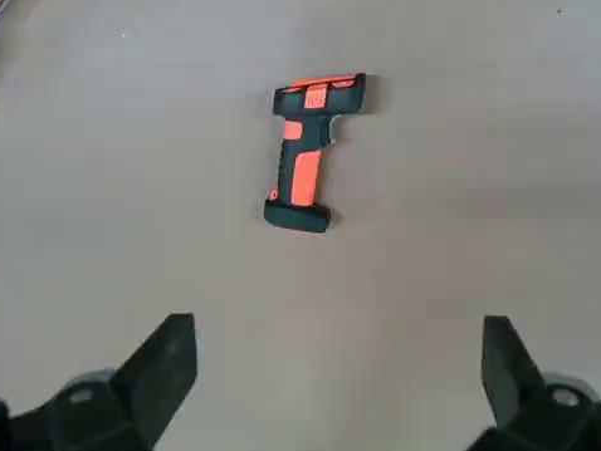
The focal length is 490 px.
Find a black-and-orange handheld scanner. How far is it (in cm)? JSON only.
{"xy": [308, 150], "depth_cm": 55.7}
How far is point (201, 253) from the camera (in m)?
0.62
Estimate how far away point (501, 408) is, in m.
0.12
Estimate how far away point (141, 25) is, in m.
0.57
